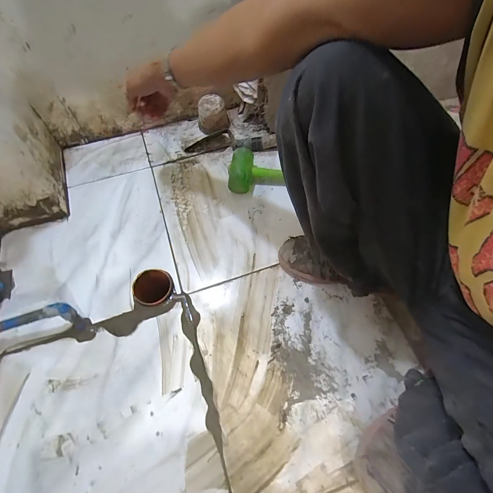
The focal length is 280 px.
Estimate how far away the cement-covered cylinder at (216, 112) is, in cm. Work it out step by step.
Opposite edges: (209, 93), (209, 135)
Physical size: about 12.2 cm
Size in pixels = 135 - 93 = 42 px
Depth = focal length * physical size / size in pixels = 280 * 12.2 / 42 = 81.3 cm
